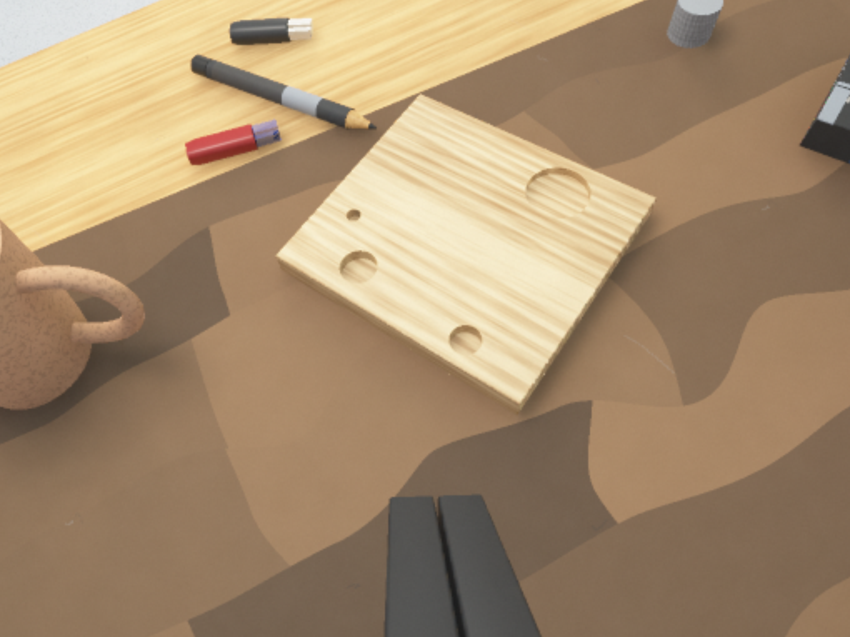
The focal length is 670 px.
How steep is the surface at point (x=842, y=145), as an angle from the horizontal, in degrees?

80 degrees

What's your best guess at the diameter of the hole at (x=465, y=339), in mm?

15 mm

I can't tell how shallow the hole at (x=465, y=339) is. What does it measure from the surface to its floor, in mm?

8 mm

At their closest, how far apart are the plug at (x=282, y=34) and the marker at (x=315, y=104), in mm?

21 mm

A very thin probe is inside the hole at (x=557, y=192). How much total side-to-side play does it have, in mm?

32 mm

